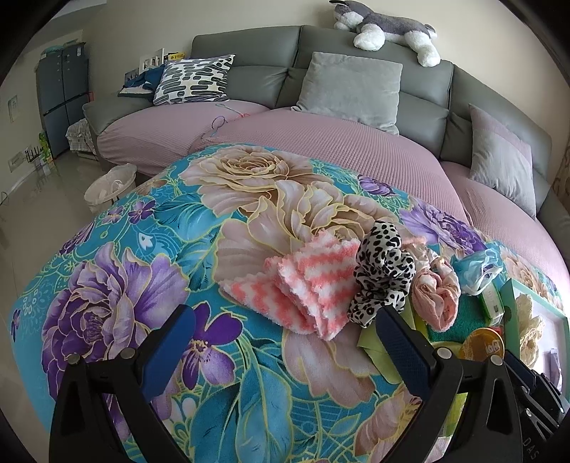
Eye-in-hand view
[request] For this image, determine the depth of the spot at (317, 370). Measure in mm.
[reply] That's 157 mm.
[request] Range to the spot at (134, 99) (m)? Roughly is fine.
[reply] Roughly 0.81 m from the viewpoint.
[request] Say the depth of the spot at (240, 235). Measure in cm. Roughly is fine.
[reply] About 24 cm.
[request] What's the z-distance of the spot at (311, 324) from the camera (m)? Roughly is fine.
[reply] The camera is 0.16 m from the spot at (311, 324).
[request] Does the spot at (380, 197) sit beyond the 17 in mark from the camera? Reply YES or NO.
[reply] NO
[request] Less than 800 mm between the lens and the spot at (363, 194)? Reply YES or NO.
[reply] YES
